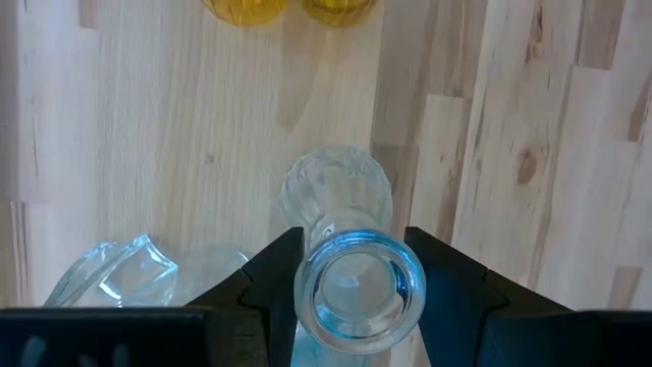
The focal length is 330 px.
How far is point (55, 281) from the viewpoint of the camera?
0.930 feet

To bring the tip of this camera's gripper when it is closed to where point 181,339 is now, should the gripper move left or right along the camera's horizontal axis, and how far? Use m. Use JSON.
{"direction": "left", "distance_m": 0.025}

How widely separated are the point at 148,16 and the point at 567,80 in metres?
0.36

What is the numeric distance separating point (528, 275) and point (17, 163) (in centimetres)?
47.4

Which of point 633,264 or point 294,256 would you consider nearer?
point 294,256

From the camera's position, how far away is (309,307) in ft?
0.28

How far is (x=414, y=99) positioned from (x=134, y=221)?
0.25 meters

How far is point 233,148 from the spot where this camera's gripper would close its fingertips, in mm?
162

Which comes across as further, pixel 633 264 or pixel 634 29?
pixel 633 264

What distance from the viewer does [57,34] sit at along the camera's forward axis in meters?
0.26

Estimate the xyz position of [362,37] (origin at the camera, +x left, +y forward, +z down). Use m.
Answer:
(-0.025, 0.240, -0.109)

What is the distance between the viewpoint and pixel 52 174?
0.27 m

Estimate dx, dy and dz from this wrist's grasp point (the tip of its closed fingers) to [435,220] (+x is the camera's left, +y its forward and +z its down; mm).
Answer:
(-92, 203, 14)

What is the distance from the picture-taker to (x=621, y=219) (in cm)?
33.1

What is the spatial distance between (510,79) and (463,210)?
0.13 m

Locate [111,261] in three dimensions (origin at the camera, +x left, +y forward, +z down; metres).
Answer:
(0.153, 0.230, 0.053)

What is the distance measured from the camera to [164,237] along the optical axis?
0.25 metres

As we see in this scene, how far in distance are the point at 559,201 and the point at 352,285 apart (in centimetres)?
32.3

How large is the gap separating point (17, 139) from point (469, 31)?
39.3 centimetres

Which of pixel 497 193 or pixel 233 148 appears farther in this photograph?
pixel 497 193

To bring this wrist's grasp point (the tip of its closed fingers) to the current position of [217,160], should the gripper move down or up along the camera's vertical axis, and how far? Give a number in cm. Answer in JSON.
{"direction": "up", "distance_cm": 3.8}

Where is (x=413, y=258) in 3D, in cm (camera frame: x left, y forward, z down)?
(-2.2, 8.6, 1.9)

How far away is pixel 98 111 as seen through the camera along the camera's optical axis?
10.58 inches

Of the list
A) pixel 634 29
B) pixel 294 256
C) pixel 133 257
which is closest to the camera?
pixel 294 256

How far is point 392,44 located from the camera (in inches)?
11.30

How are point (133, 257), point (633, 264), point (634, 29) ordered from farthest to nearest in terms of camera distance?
point (633, 264) → point (634, 29) → point (133, 257)

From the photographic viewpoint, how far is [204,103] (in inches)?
9.32
